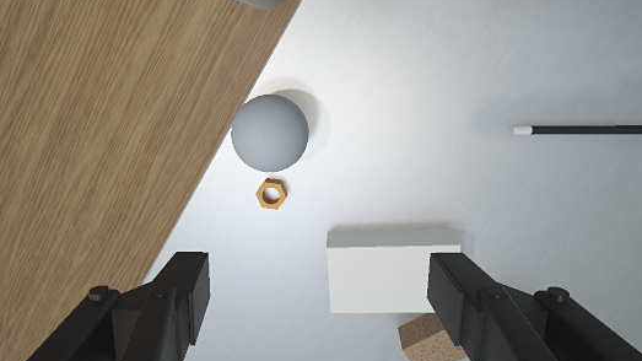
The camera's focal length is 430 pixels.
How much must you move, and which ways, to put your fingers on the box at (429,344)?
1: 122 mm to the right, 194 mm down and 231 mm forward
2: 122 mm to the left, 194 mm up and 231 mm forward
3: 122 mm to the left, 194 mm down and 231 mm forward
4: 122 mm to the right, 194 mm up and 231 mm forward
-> 1
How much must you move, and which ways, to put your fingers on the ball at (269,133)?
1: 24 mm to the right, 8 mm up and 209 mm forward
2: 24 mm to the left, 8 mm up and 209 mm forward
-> 2
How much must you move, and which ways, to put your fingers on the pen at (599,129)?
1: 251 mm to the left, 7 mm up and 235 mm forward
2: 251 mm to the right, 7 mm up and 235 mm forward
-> 2
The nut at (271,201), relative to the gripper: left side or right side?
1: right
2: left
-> 2
